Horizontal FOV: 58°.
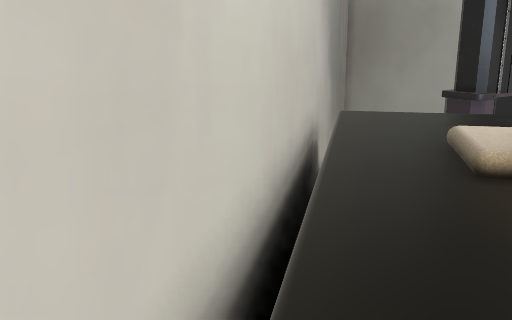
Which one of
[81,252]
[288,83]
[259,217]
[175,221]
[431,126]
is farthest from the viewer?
[431,126]

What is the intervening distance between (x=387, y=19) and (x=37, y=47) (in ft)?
8.383

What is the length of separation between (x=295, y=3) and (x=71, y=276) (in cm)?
45.6

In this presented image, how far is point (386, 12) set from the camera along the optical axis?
2.439 meters

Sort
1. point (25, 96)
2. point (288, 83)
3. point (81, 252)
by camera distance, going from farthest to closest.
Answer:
point (288, 83)
point (81, 252)
point (25, 96)

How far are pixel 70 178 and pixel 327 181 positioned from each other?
29.0cm

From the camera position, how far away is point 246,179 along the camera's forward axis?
0.325 m

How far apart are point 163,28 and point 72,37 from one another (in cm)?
6.0

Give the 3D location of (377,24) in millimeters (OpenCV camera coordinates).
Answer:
(645, -719, 2462)

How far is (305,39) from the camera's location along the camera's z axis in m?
0.632

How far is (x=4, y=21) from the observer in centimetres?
9.8

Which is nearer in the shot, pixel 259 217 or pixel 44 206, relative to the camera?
pixel 44 206

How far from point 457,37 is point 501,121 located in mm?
1909

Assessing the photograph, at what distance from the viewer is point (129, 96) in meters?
0.153

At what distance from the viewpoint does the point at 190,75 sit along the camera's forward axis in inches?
8.17

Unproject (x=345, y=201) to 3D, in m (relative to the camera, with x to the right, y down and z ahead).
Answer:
(0.066, 0.030, 0.341)

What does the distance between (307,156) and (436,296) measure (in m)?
0.527

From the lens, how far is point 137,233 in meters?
0.164

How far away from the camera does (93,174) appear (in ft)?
0.440

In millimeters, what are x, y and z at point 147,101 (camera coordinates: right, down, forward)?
(-39, -21, 166)

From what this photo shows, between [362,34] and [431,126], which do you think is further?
[362,34]

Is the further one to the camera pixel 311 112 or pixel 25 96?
pixel 311 112

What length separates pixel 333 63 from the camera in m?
1.334
